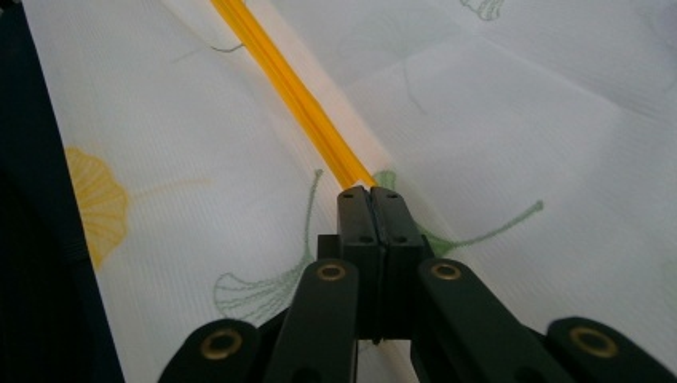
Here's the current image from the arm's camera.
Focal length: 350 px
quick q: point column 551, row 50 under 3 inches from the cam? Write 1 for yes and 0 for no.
0

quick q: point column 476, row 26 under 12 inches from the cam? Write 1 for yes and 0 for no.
1

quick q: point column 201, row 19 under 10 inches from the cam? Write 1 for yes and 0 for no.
1

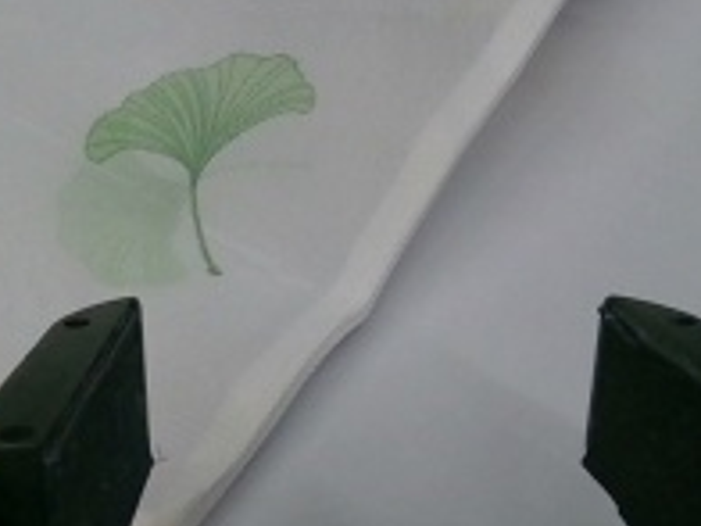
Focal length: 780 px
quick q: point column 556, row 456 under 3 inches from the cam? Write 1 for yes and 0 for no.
0

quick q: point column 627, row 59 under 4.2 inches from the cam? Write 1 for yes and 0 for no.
0

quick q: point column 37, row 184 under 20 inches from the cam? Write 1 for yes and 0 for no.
1

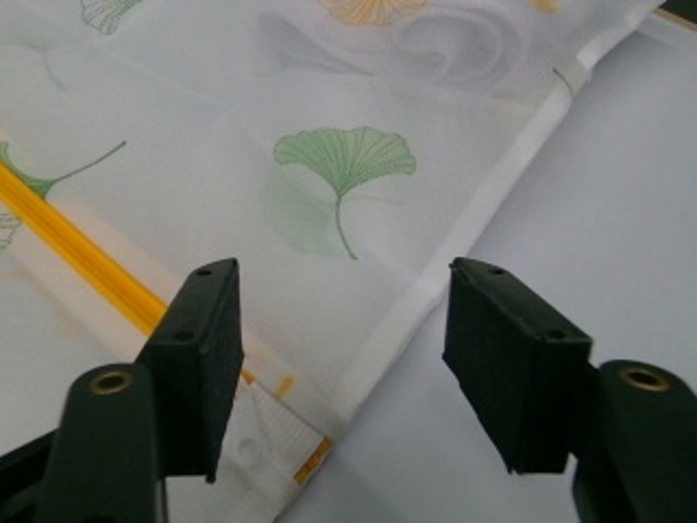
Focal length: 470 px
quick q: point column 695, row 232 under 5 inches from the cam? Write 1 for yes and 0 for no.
0

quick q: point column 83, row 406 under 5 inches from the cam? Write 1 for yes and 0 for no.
1

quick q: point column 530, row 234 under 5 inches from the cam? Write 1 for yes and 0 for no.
0

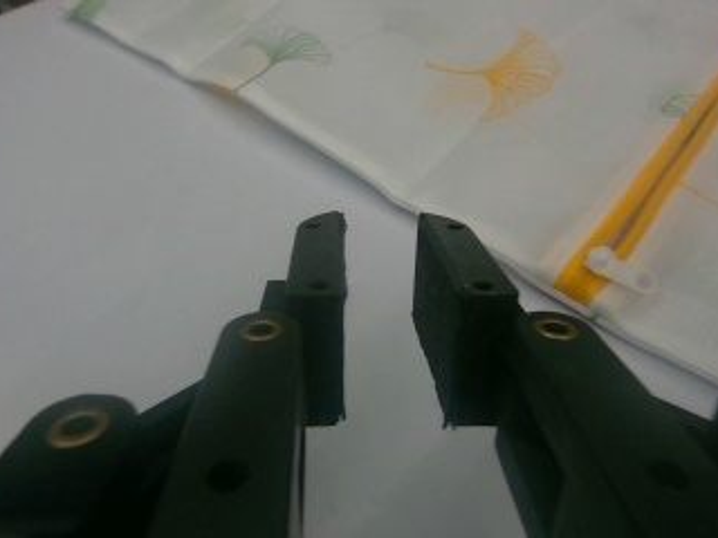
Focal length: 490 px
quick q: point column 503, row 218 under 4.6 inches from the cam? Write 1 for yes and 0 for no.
0

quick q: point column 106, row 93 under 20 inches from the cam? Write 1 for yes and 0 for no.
1

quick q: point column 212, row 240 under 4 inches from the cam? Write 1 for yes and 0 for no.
0

